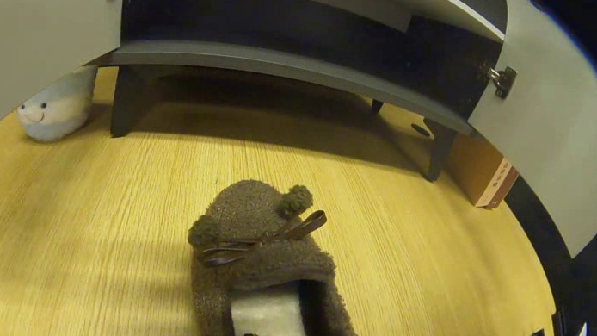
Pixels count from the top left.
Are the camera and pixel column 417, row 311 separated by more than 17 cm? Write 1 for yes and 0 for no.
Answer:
1
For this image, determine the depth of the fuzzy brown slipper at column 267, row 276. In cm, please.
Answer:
Around 13.6 cm.
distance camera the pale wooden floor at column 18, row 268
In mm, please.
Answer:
Maybe 127 mm.
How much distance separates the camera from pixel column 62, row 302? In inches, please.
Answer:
5.0 in from the camera.
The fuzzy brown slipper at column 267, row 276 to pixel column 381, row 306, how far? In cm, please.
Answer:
About 15.3 cm apart.
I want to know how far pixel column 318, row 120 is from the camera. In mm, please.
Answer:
492 mm from the camera.
